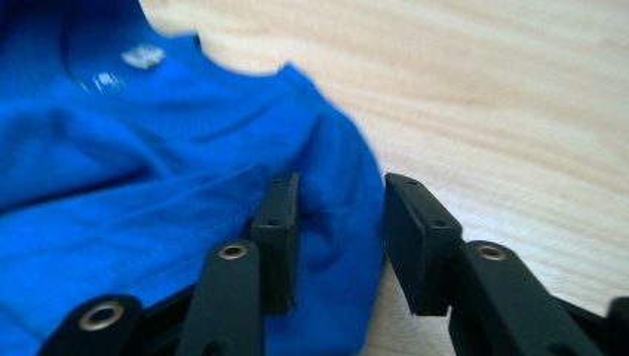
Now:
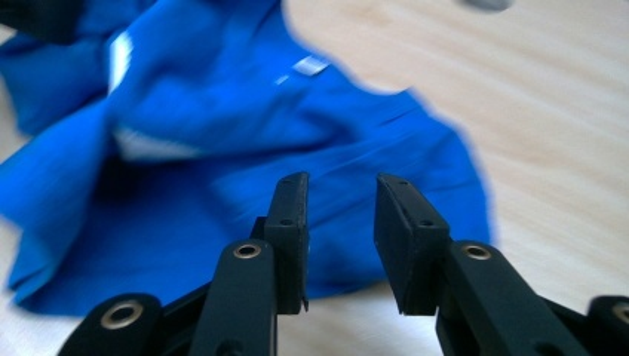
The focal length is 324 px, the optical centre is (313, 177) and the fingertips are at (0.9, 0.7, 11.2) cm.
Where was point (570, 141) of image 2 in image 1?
[521, 70]
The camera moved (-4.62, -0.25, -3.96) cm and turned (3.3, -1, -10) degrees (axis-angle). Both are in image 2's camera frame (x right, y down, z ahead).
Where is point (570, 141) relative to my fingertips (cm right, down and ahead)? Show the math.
Same point in image 1: (521, 70)
Lens distortion: small
Corrected for the turn = (521, 70) rotated by (-3.3, 1, 10) degrees = (540, 127)
Parallax in x = 540 - 570 = -30 px
Pixels from centre = 540 - 313 = 227 px
Depth = (focal length * move right - pixels from centre * move ahead) / parallax = (324 * (-4.62) - 227 * (-3.96)) / (-30) = (-1496.88 - (-898.92)) / (-30) = -597.96 / (-30) = 19.9 cm
Right of the camera: about 15.9 cm
Down from the camera: about -2.3 cm
Offset = (right, down, depth) - fingertips = (15.9, -2.3, 19.9) - (0.9, 0.7, 11.2) = (15.0, -3.0, 8.7) cm
Would closing now pinch that exact spot? no
